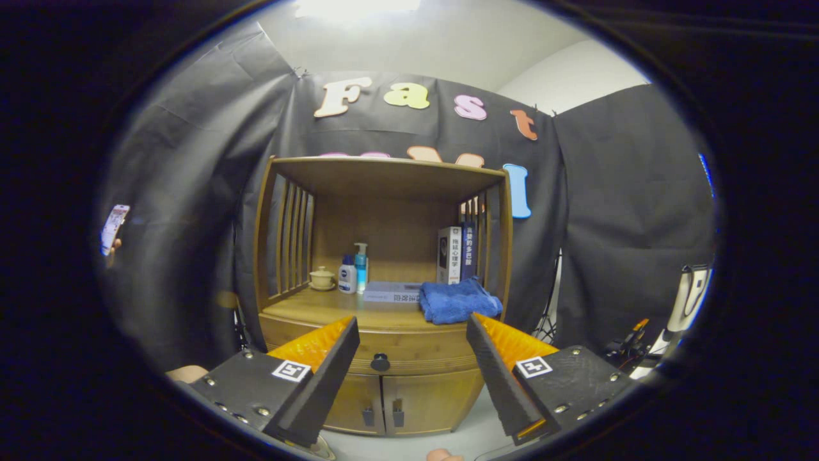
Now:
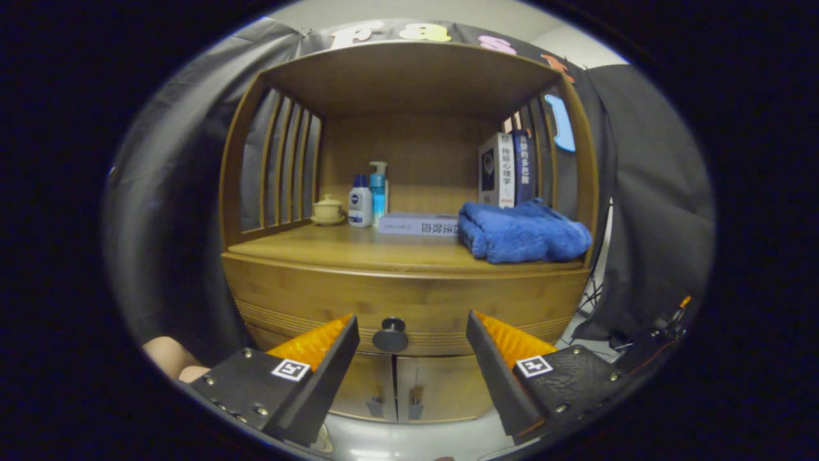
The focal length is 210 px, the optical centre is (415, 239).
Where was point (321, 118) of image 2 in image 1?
[314, 196]
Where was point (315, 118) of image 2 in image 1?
[309, 196]
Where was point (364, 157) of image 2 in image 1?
[349, 234]
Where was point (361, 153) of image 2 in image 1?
[346, 229]
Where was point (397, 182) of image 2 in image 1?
[375, 259]
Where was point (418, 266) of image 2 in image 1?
[393, 327]
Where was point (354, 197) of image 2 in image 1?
[343, 272]
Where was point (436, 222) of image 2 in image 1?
[404, 294]
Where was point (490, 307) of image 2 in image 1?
[436, 348]
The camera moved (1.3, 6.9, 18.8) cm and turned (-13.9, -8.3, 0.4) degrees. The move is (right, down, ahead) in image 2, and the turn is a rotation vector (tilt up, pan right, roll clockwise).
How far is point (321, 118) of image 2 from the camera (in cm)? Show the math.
Match in image 1: (314, 196)
Lens distortion: too large to triangulate
Estimated depth: about 47.4 cm
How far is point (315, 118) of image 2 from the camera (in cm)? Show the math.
Match in image 1: (309, 196)
Lens distortion: too large to triangulate
Estimated depth: about 45.9 cm
